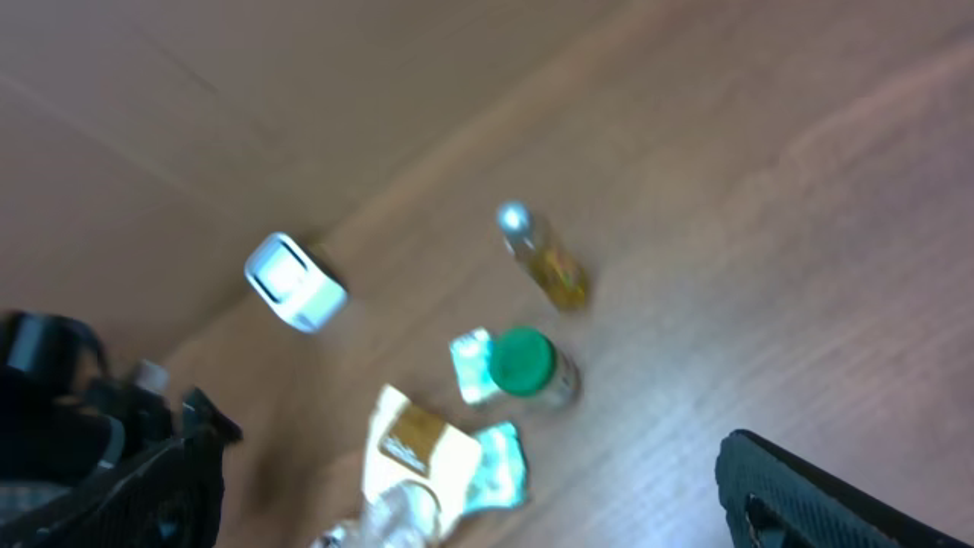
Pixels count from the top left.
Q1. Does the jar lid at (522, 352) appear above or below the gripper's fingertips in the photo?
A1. above

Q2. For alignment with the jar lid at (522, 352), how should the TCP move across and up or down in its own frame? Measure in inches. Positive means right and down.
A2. (1.4, 7.8)

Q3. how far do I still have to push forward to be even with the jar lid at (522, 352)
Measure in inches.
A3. 13.0

